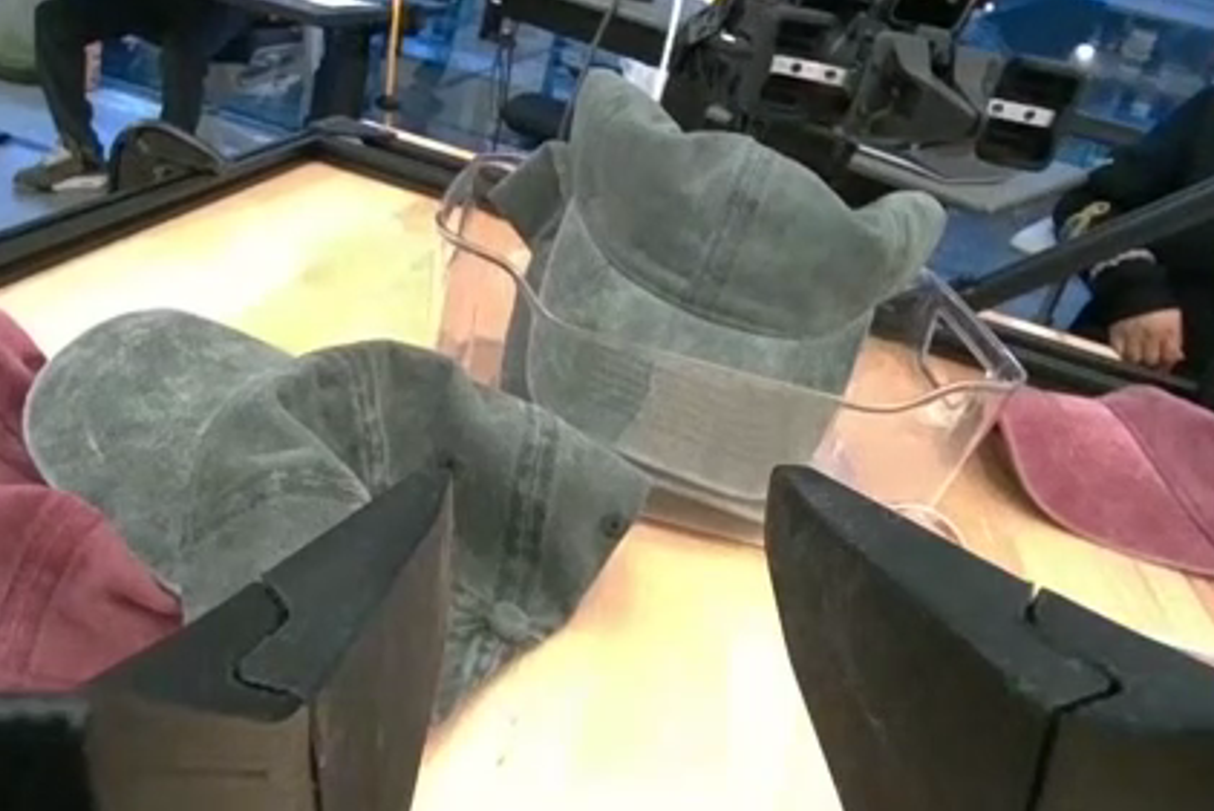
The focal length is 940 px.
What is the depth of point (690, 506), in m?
0.412
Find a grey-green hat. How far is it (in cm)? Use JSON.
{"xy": [330, 474], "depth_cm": 27.6}
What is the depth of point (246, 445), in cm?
28.0
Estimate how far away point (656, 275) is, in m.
0.423
